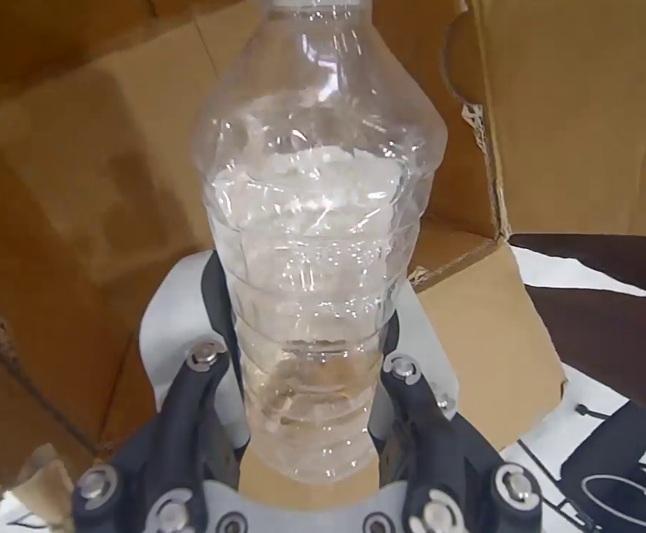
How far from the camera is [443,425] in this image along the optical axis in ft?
0.258

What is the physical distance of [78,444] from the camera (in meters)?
0.167

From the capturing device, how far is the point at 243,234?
0.087m

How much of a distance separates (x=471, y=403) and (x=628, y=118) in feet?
0.587

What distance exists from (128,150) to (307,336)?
0.865 ft

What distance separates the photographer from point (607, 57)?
161 millimetres

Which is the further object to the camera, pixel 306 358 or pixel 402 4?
pixel 402 4

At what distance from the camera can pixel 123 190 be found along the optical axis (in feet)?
0.934

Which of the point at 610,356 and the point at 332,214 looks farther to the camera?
the point at 610,356

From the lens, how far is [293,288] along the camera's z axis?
3.61 inches

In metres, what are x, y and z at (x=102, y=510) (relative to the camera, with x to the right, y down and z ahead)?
(-0.043, 0.047, 0.060)

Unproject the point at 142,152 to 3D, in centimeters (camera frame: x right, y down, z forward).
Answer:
(-15.0, -9.5, 28.3)

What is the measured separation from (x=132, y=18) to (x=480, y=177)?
0.265 metres

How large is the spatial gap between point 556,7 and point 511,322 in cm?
17.9

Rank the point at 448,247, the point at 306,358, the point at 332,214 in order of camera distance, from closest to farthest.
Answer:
the point at 332,214, the point at 306,358, the point at 448,247

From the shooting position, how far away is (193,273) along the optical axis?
112mm

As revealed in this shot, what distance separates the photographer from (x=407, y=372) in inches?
3.69

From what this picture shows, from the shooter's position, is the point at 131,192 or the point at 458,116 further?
the point at 131,192

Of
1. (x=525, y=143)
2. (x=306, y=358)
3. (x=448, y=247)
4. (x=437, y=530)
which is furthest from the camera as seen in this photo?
(x=448, y=247)

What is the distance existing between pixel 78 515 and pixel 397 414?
72mm

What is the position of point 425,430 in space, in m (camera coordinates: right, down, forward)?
(0.023, 0.037, 0.077)

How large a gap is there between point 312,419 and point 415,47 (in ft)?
0.788

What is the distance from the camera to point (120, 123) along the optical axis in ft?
0.890
